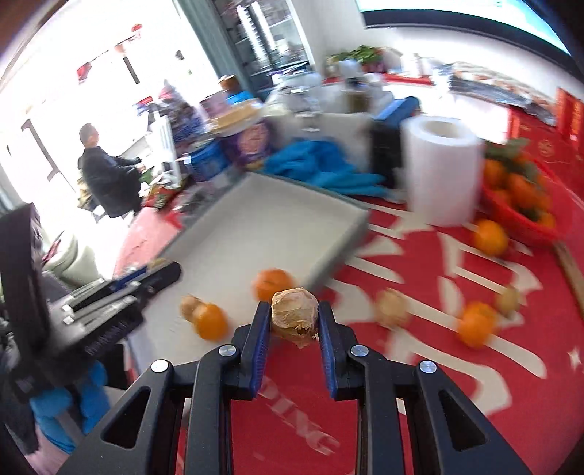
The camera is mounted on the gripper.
Operator: Compared with pixel [311, 383], is the wrinkled tan fruit @ [294, 321] farther from the camera?
(A) Yes (B) No
Robot: (B) No
Operator: Compared with the paper roll @ [442, 171], is pixel [122, 167] farther from the camera?
(A) Yes (B) No
Robot: (A) Yes
Operator: Compared with pixel [252, 58], is pixel [415, 280] farther from the camera?
(A) Yes (B) No
Robot: (B) No
Operator: Compared with pixel [385, 267], is pixel [126, 246] farther from the camera?
(A) No (B) Yes
Robot: (B) Yes
Operator: Say the depth of pixel [123, 206].
(A) 291.4cm (B) 203.7cm (C) 416.9cm (D) 142.4cm
Robot: (D) 142.4cm
